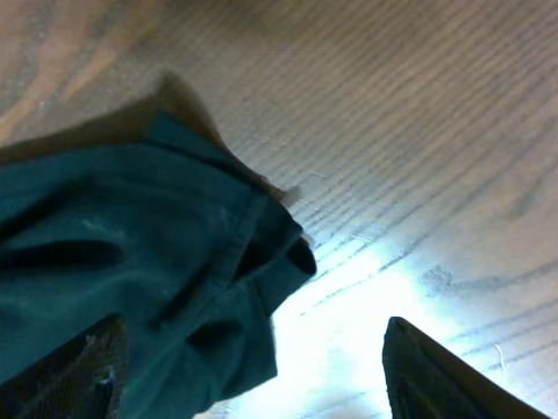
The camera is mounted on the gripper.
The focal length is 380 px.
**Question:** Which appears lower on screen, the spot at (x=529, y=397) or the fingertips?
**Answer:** In the photo, the spot at (x=529, y=397) appears lower than the fingertips.

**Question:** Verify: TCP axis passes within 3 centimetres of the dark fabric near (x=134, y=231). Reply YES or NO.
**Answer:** NO

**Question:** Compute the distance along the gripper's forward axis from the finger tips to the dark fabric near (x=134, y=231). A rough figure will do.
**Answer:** Looks like 10 centimetres.

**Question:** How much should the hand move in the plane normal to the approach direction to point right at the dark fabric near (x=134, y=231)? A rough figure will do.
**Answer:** You'd move 6 centimetres to the left and 2 centimetres down.

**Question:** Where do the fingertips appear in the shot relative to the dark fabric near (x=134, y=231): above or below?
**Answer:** In the shot, the fingertips are below the dark fabric near (x=134, y=231).

